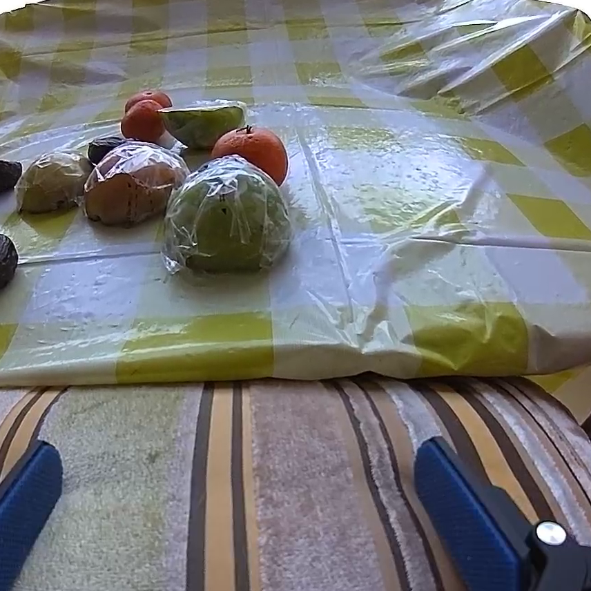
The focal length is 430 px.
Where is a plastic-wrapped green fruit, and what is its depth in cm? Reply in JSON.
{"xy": [227, 220], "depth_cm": 17.8}
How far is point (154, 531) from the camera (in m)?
0.101
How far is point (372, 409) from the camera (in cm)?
13.9
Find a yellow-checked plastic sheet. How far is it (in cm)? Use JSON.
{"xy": [484, 164], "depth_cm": 27.8}
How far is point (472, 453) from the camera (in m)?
0.119
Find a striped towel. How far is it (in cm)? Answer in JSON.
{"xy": [239, 587], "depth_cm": 8.7}
